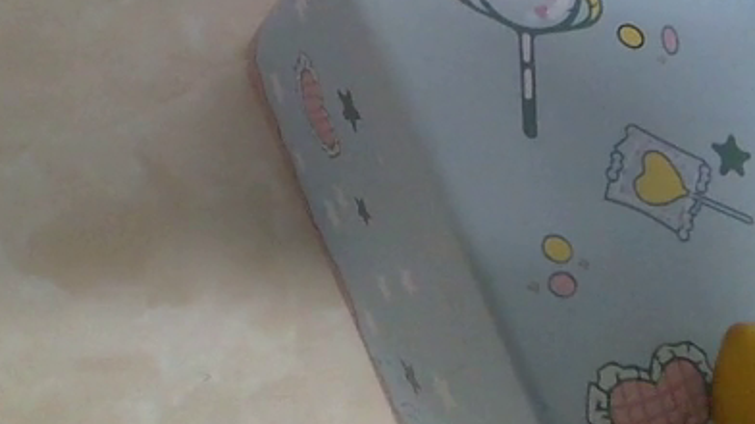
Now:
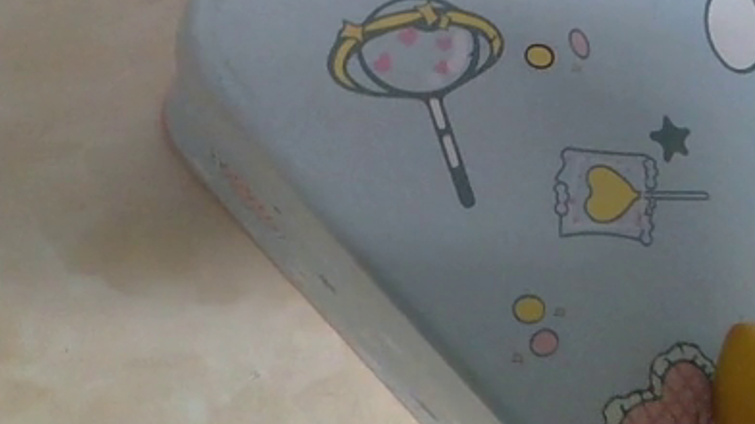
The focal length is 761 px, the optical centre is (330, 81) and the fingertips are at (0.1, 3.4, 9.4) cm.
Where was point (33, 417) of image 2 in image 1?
out of view
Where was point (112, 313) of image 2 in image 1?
[62, 314]
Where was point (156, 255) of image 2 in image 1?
[108, 255]
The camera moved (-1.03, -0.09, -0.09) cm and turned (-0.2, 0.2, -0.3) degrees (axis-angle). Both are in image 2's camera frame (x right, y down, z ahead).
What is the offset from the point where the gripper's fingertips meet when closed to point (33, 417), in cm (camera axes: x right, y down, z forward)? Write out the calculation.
In image 1: out of view, so can't triangulate
Depth by eye ≈ 13.9 cm
Right of the camera = (x - centre x) × depth / focal length = (33 - 330) × 13.9 / 761 = -5.4 cm
Down from the camera = (y - centre y) × depth / focal length = (417 - 81) × 13.9 / 761 = 6.1 cm
From the fingertips = (right, down, depth) - fingertips = (-5.4, 6.1, 13.9) - (0.1, 3.4, 9.4) = (-5.5, 2.7, 4.5) cm
Would the fingertips close on that exact spot? no
